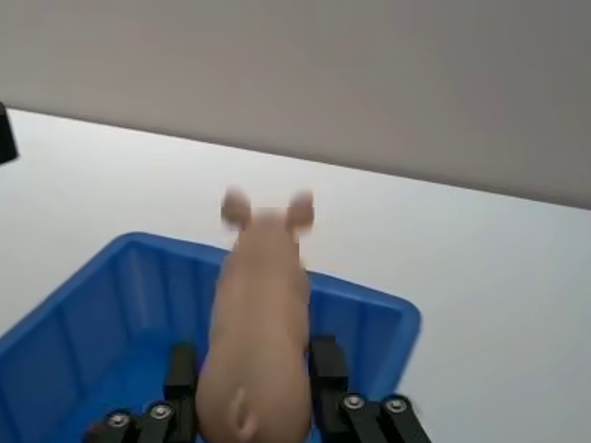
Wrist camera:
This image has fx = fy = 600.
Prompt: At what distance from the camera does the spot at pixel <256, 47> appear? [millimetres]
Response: approx. 547 mm

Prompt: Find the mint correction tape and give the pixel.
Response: can't see any mint correction tape

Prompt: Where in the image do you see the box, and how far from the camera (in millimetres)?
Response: <209, 260>, 327 mm

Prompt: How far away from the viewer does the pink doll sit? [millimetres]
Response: approx. 163 mm

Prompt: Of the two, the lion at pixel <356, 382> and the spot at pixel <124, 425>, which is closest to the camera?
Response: no lion in this image

